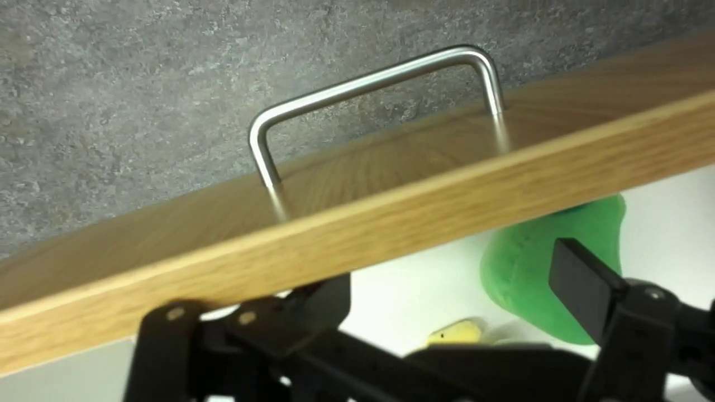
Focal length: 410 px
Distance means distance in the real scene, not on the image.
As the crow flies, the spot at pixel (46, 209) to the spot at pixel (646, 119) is 48.5 in.
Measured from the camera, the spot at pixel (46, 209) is 39.5 in away.
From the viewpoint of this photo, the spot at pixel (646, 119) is 3.9 in away.
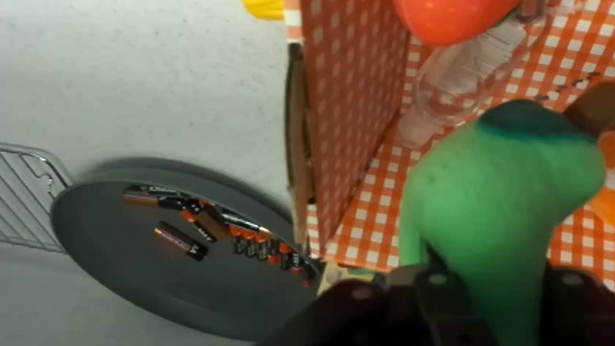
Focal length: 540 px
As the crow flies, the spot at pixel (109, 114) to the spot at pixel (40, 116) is 2.6 in.
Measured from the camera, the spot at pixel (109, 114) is 15.7 in away.
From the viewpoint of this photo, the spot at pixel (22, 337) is 24.5 in away.
